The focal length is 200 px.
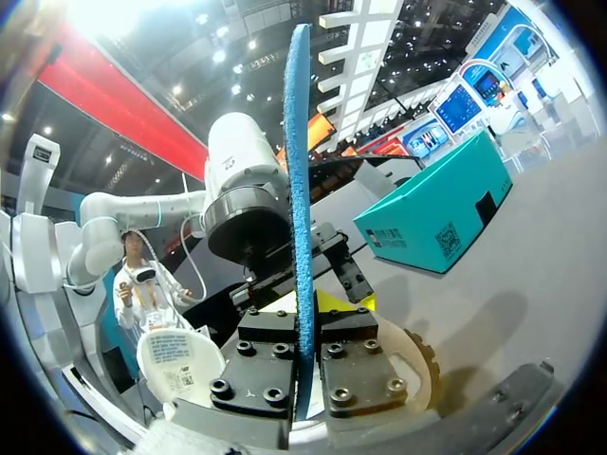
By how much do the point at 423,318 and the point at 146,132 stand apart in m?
6.085

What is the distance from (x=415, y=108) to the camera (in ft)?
21.329

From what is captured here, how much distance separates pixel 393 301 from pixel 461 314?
0.144 metres

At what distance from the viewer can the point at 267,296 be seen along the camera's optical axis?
198mm

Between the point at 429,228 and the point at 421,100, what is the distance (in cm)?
901.9

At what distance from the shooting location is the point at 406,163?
262.5cm

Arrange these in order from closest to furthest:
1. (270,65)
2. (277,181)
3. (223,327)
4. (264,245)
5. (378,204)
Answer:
(264,245) < (277,181) < (378,204) < (223,327) < (270,65)

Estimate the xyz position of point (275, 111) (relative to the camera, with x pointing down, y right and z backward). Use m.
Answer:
(-3.532, -1.077, -5.948)

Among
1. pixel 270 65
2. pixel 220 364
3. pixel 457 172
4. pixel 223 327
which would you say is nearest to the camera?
pixel 220 364

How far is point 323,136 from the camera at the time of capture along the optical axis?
6.809 m

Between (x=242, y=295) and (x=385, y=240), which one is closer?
(x=242, y=295)

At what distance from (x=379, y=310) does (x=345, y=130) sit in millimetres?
7697

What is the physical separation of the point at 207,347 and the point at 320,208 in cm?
247.2

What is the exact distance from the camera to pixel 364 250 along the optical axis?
794mm

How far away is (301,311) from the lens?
0.076m

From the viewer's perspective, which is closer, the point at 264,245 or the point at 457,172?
the point at 264,245

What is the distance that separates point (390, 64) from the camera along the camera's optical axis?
5.345m

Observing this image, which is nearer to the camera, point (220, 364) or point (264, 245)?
point (220, 364)

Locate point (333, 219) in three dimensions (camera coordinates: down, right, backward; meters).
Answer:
(0.016, 0.320, -2.548)

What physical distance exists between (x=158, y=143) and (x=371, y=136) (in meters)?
7.282

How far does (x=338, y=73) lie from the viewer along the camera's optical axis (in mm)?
5441

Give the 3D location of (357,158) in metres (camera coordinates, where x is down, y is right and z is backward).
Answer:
(-0.807, 0.664, -2.601)

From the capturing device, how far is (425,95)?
244.08 inches
